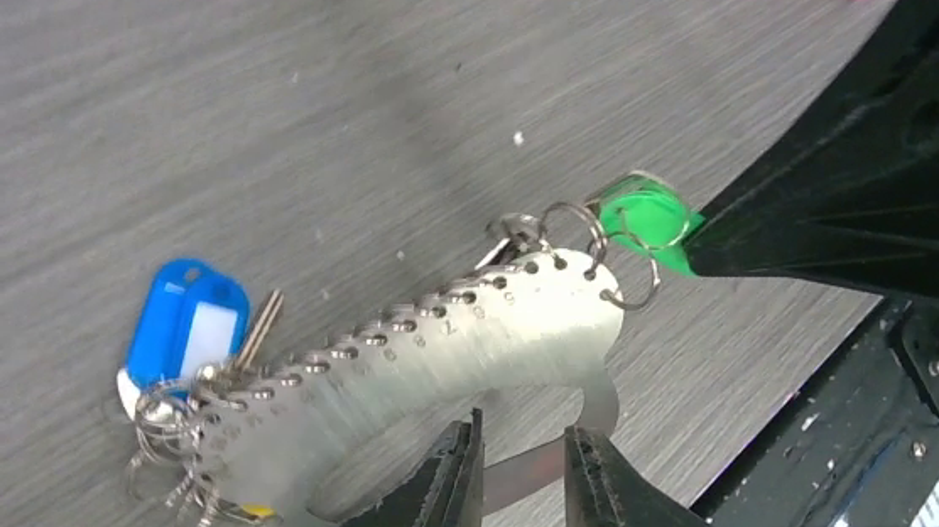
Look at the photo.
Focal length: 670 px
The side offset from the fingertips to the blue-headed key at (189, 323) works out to 115 mm to the left.
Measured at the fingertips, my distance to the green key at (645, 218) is 74 mm.
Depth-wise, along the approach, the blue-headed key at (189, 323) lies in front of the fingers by 70 mm.
